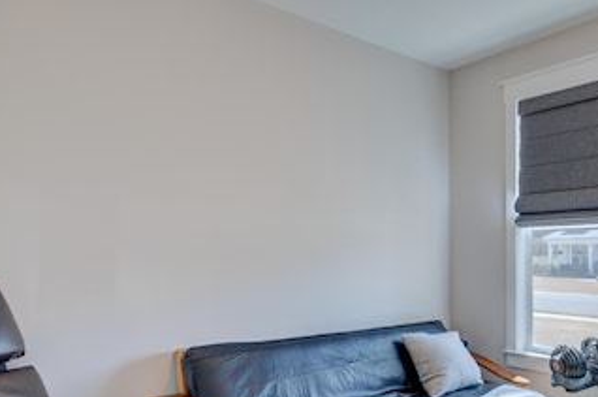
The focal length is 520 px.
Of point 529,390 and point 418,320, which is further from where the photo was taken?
point 418,320

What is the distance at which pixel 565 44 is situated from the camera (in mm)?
3326

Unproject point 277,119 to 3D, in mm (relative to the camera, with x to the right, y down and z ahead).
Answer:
(-97, -456, 3350)

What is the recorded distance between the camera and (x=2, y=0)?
2.71 metres

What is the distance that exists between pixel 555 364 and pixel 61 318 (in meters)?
2.56

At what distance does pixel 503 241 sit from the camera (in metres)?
3.58

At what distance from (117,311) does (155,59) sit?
4.28 feet

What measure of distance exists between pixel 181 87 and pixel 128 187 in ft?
2.03

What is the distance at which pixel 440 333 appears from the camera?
134 inches

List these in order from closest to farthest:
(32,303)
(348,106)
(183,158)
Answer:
(32,303)
(183,158)
(348,106)

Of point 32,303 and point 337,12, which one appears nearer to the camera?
point 32,303

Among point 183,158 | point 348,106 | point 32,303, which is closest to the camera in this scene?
point 32,303

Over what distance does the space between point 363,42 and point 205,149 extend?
141cm

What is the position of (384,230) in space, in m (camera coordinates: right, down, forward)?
(0.63, 0.24, 3.70)

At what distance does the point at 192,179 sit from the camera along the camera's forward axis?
9.94ft

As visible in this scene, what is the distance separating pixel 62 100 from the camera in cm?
277

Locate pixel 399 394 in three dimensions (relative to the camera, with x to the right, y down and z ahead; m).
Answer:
(0.64, 1.24, 3.10)

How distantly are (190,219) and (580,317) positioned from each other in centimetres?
251

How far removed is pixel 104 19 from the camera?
292 centimetres

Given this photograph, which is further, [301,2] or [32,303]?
[301,2]

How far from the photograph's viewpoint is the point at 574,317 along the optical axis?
316 centimetres

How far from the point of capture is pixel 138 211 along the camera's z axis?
286 centimetres

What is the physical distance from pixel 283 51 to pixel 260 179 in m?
0.80
